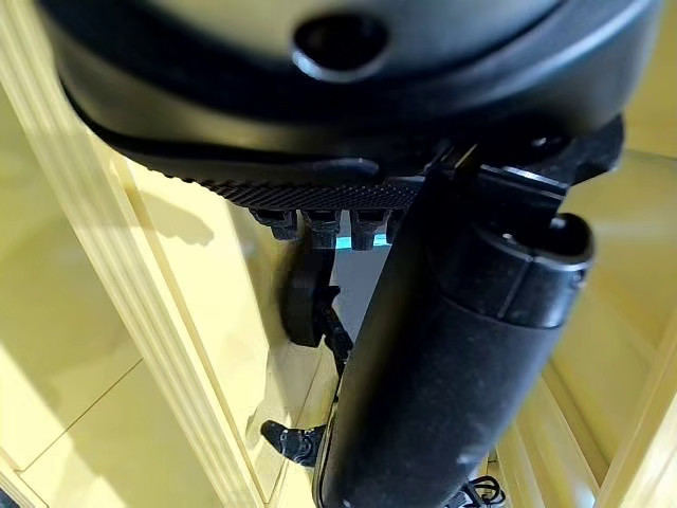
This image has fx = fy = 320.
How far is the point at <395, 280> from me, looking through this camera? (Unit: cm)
7.1 centimetres
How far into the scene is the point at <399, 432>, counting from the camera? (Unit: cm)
7.4 centimetres
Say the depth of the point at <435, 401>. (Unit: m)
0.069 metres
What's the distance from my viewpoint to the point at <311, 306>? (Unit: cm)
40.8 centimetres
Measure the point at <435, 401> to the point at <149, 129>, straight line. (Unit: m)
0.079 metres
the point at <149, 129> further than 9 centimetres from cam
no
